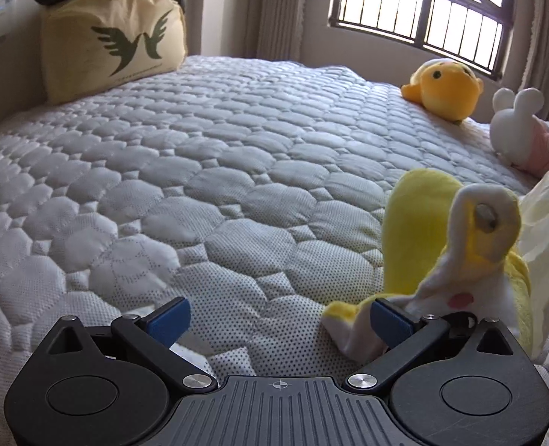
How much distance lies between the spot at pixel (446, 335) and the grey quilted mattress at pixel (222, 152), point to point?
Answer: 34.1 centimeters
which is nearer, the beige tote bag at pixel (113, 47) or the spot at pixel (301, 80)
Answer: the beige tote bag at pixel (113, 47)
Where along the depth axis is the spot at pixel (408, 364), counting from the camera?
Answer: 6.2 centimeters
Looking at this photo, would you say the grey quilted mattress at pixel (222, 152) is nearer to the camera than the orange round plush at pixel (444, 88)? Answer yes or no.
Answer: yes
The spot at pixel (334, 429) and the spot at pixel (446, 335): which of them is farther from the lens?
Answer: the spot at pixel (446, 335)
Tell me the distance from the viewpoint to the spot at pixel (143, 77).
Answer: 76.1 centimeters
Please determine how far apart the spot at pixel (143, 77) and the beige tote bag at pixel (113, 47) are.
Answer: 20.1 centimeters
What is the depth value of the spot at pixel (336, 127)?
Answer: 49.8 centimeters
